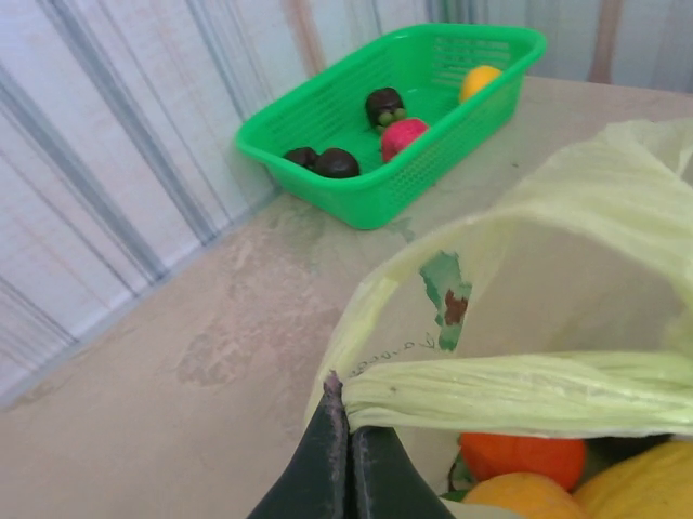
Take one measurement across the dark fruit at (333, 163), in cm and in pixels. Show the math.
Actual size ≈ 5.3 cm
Endpoints: (315, 163), (357, 163)
Size in the image = 357 - 315 = 42 px
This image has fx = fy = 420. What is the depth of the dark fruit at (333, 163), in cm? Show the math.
Depth = focal length * actual size / size in the image = 420 * 5.3 / 42 = 53.0 cm
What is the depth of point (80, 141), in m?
0.452
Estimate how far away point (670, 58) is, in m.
0.567
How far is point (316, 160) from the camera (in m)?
0.552
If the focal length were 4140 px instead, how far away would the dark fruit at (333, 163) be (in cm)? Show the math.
Depth = focal length * actual size / size in the image = 4140 * 5.3 / 42 = 522.4 cm
